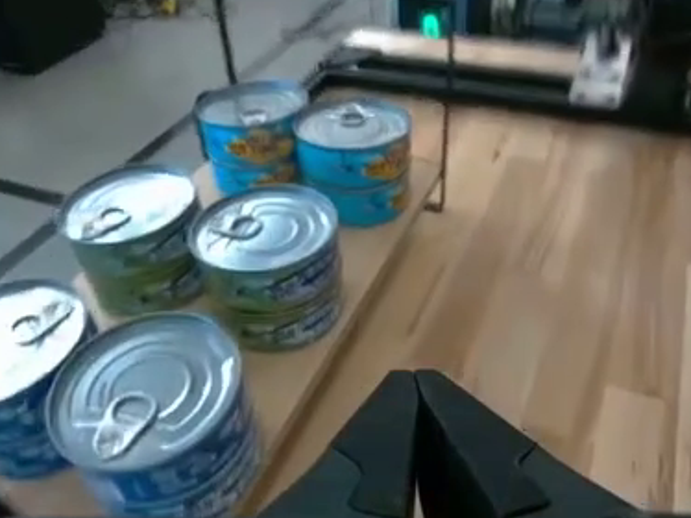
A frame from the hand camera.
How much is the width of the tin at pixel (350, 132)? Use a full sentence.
A grasp on the tin at pixel (350, 132) requires a jaw opening of about 7.7 cm.
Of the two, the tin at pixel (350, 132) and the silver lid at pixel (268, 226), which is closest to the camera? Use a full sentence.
Weighing the tin at pixel (350, 132) against the silver lid at pixel (268, 226) for camera distance, the nearer is the silver lid.
